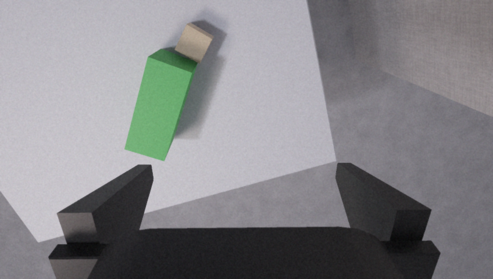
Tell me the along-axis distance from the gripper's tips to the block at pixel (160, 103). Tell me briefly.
Approx. 9.5 in.
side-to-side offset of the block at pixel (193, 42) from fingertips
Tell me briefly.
Estimate: 2.5 in left.
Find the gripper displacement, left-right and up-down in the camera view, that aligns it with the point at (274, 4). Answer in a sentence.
The move is 1.7 in right and 2.6 in up.
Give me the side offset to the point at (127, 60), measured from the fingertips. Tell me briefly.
6.5 in left, roughly.
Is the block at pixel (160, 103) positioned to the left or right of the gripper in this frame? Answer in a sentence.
Pretty sure it's left.
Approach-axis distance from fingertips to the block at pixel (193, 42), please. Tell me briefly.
11.3 in in the pointing direction.
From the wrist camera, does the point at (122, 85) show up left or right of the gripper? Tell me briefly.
Left, no doubt.
